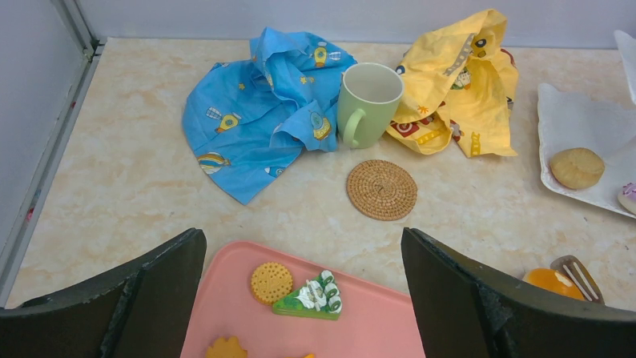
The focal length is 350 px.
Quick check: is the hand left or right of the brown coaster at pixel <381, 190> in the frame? left
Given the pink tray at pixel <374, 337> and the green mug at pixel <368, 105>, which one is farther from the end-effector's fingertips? the green mug
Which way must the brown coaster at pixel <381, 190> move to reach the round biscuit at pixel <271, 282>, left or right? left
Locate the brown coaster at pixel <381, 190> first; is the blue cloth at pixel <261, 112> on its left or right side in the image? left
